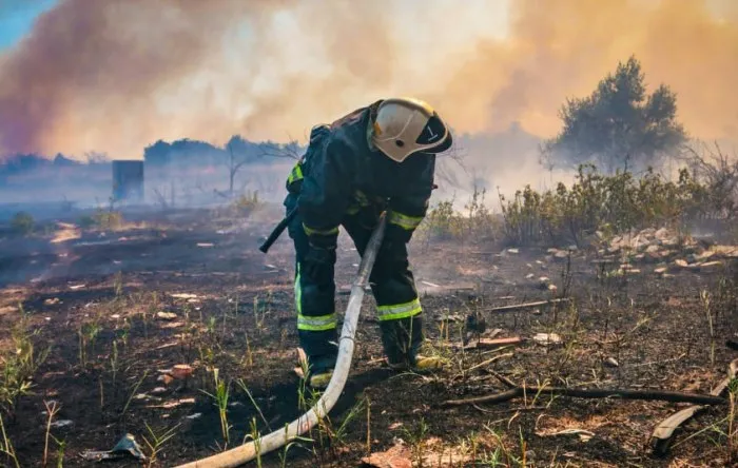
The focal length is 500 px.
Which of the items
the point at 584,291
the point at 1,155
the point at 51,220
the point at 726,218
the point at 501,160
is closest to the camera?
the point at 584,291

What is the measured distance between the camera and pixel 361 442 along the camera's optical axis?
2162 millimetres

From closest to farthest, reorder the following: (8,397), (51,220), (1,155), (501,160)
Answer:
(8,397) < (51,220) < (1,155) < (501,160)

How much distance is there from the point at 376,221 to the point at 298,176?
24.0 inches

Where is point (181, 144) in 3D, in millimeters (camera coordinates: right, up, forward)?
(-12252, 5833, 33062)

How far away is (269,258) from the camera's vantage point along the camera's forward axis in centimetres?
895

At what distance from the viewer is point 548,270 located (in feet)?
22.1

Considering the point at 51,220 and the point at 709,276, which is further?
the point at 51,220

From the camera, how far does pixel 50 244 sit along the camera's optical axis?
1171cm

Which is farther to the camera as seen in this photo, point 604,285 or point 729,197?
point 729,197

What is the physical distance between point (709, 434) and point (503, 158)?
38.5 meters

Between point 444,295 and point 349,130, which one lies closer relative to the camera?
point 349,130

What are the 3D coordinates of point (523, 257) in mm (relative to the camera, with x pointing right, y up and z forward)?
(2355, -362, 7699)

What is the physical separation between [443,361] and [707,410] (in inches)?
46.6

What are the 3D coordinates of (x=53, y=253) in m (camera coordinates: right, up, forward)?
(-6.25, -0.39, 10.00)

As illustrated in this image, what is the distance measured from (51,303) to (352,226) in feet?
14.5

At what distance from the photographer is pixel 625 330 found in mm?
3461

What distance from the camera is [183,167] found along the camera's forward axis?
3319 centimetres

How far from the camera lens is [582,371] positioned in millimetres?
2711

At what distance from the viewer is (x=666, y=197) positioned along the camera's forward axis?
773cm

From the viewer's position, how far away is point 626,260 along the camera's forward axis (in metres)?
6.40

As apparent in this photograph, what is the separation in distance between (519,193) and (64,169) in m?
32.9

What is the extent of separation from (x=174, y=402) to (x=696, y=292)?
4499 mm
